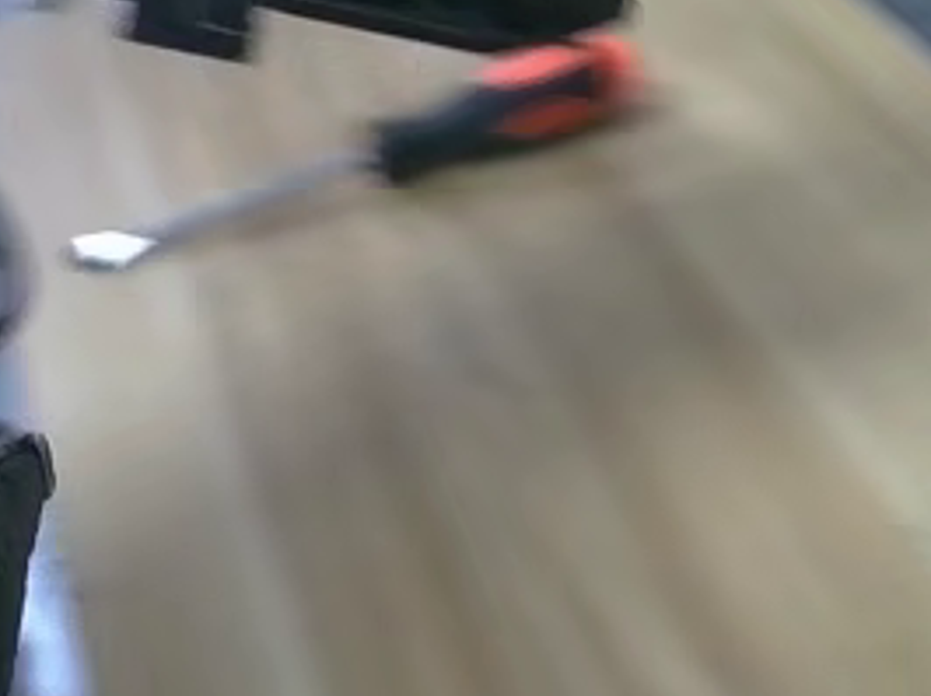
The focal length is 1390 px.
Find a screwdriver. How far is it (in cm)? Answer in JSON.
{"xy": [540, 96], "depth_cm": 41.8}
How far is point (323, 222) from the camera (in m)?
0.419
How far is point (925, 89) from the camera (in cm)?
40.6
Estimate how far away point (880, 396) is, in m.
0.332
